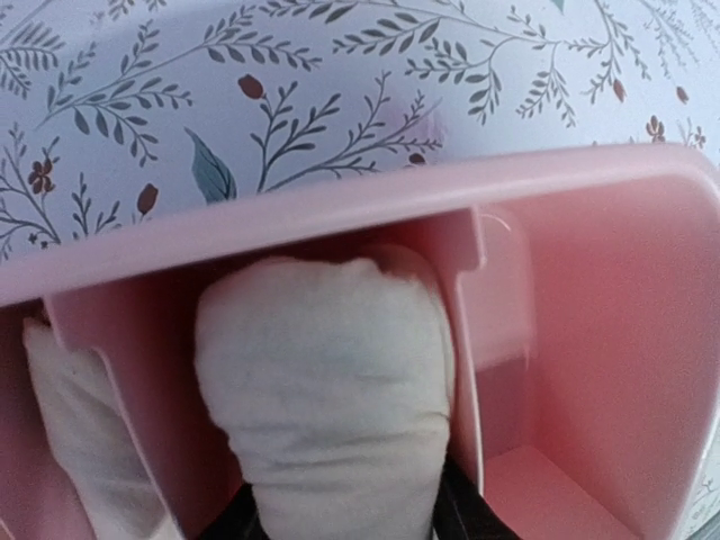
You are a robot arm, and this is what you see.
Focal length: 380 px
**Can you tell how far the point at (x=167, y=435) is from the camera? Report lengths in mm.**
70 mm

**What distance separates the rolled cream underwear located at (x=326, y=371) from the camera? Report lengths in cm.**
6 cm

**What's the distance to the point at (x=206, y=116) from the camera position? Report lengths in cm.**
11 cm

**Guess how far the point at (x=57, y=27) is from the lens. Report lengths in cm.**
10 cm

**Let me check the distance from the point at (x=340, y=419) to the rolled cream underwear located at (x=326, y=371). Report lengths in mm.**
9 mm

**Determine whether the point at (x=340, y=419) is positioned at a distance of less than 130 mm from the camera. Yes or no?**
yes

